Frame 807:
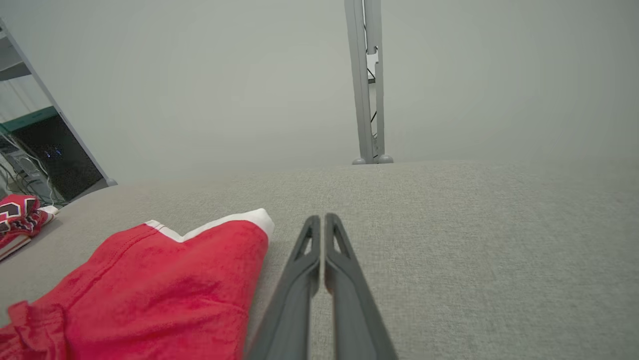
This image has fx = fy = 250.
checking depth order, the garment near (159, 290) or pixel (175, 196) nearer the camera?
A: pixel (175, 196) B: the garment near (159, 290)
B
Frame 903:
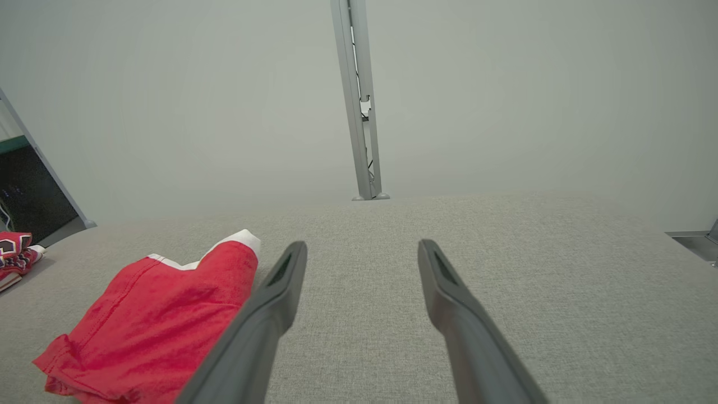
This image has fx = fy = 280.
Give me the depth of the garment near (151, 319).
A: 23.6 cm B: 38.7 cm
A
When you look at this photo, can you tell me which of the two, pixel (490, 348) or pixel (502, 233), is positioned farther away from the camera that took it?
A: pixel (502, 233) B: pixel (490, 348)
A
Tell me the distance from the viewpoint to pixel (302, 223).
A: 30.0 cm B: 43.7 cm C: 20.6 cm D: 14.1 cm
B
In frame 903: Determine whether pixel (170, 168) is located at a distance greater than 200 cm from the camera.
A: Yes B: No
B
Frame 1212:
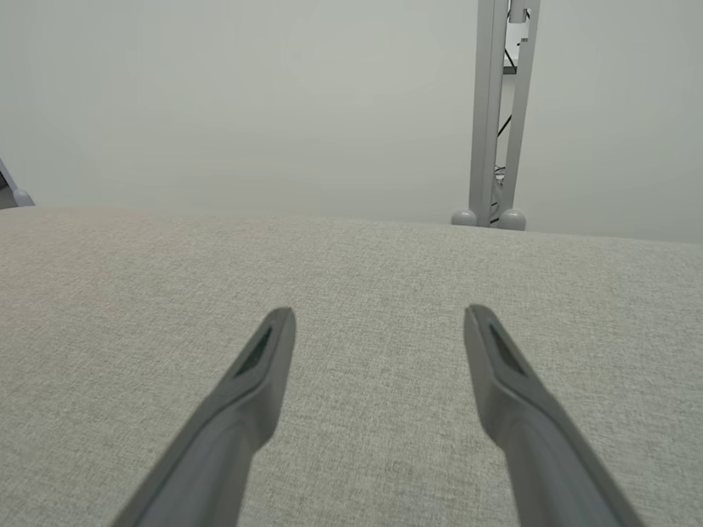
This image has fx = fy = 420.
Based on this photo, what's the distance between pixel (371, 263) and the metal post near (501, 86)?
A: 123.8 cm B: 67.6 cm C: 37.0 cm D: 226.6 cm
C
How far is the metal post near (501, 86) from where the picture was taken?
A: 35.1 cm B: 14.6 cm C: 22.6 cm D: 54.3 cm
D
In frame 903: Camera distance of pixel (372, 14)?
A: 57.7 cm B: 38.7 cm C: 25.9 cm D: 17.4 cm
A
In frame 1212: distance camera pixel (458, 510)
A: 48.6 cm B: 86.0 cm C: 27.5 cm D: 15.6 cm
D
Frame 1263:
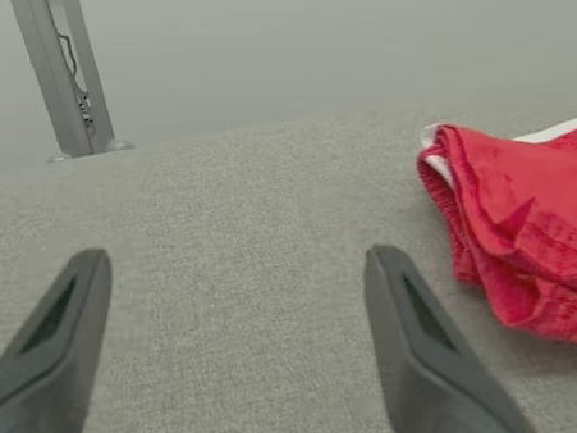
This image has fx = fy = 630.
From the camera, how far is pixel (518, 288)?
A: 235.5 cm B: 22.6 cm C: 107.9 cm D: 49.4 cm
B
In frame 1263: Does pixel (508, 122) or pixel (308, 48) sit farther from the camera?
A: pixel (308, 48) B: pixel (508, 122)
A
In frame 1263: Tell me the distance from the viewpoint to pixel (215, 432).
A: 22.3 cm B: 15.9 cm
A
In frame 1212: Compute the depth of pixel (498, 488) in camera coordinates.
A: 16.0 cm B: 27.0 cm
A
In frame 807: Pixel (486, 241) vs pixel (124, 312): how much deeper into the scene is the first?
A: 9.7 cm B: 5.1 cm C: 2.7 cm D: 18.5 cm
B
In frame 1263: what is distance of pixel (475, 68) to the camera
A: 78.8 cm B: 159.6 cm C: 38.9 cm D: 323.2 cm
A
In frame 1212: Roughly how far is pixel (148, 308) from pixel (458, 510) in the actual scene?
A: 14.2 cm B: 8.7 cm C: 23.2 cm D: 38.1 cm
C
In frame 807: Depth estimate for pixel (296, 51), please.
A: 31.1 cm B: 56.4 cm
B
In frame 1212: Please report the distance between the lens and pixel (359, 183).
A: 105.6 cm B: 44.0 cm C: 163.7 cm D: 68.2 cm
D
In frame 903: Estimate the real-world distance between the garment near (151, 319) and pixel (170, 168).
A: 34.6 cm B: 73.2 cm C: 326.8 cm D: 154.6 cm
B
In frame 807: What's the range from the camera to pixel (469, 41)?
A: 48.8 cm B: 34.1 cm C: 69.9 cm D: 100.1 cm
A
